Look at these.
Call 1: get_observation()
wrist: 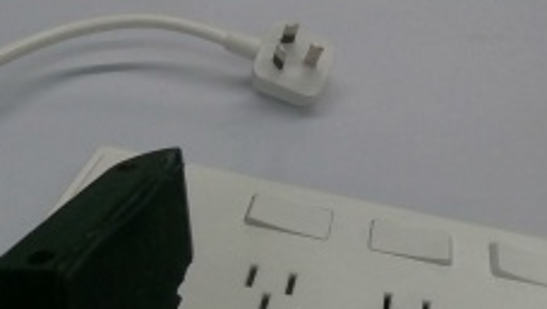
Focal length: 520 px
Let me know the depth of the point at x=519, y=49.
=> approximately 332 mm
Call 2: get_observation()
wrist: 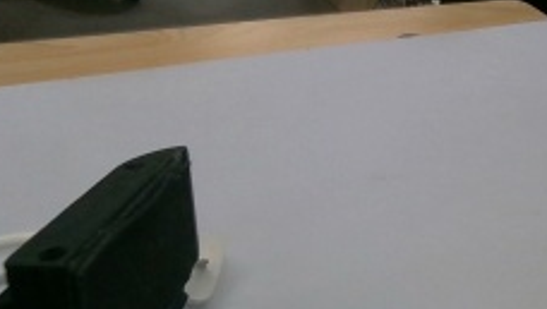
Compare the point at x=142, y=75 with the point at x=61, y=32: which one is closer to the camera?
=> the point at x=142, y=75
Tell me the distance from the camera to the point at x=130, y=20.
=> approximately 1675 mm
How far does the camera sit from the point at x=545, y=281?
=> approximately 300 mm
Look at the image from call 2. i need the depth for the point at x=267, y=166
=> approximately 364 mm
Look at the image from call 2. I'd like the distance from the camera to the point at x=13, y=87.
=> approximately 406 mm
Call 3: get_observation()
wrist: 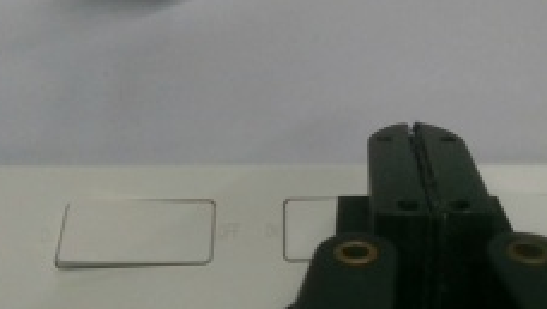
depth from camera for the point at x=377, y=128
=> approximately 152 mm
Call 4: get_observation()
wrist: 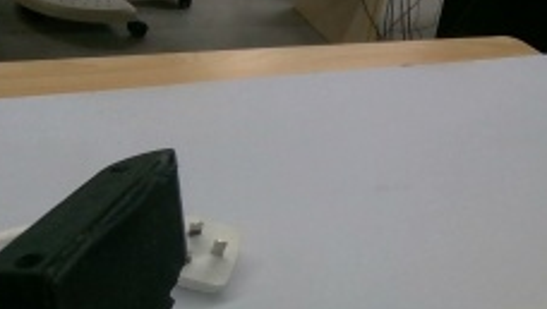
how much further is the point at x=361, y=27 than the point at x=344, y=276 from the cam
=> approximately 1442 mm
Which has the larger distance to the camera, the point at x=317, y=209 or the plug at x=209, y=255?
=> the point at x=317, y=209
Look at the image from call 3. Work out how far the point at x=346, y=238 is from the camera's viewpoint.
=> approximately 74 mm
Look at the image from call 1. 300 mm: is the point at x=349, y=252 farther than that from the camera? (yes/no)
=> no
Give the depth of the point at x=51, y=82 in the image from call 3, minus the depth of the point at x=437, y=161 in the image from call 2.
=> -218 mm
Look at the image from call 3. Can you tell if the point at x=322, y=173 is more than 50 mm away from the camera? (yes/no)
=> yes
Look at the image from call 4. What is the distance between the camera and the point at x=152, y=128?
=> approximately 415 mm
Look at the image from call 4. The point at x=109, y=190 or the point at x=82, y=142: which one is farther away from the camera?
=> the point at x=82, y=142
